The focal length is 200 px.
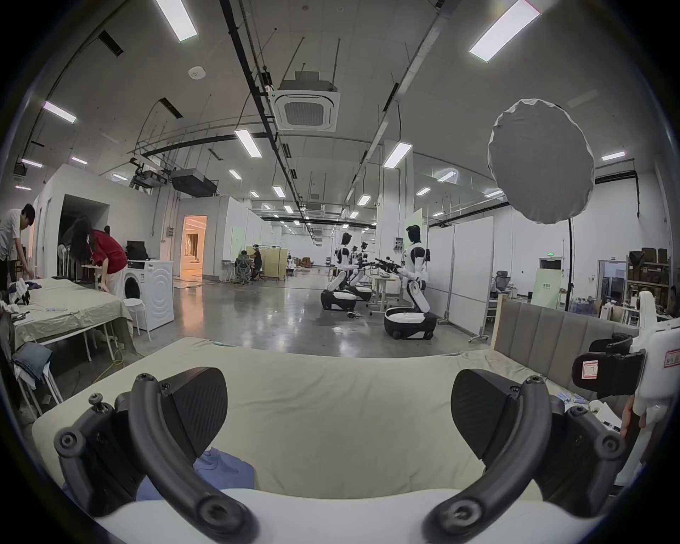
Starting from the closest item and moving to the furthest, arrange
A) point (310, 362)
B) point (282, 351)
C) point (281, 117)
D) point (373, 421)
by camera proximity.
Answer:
point (373, 421) < point (310, 362) < point (282, 351) < point (281, 117)

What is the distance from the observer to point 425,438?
430 millimetres

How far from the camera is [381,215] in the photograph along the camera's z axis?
245.54 inches

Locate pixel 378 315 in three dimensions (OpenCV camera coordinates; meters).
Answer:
(0.755, 0.840, 3.891)

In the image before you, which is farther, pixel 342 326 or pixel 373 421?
pixel 342 326

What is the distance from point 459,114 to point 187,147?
29.801 ft

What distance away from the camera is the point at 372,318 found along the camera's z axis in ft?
11.921

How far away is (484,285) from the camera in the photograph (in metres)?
2.423

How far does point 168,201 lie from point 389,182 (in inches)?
313.91

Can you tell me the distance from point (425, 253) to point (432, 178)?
6678 mm

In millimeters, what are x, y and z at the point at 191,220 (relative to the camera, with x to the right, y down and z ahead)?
(-5910, -2076, 6407)

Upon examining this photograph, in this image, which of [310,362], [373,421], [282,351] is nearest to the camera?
[373,421]

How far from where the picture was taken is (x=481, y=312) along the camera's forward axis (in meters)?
2.444

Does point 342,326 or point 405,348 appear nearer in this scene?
point 405,348

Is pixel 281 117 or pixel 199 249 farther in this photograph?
pixel 199 249

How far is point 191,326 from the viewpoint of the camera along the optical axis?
2224 millimetres

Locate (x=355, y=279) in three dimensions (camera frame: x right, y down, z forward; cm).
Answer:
(40.4, 16.6, 538.0)

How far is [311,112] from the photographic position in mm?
2463

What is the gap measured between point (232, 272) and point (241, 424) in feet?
23.857

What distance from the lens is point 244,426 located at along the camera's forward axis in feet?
1.416

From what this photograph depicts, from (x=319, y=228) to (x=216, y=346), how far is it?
25.262 ft

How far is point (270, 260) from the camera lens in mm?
7827

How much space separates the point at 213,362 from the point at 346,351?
164.0 cm
